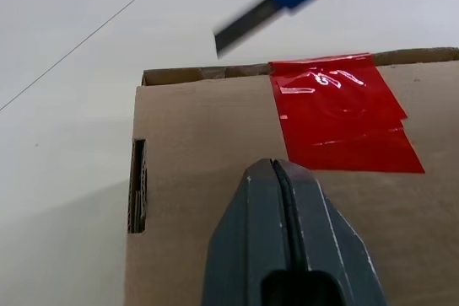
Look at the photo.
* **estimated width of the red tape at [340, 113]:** 4.6 cm
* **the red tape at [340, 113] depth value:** 12.2 cm
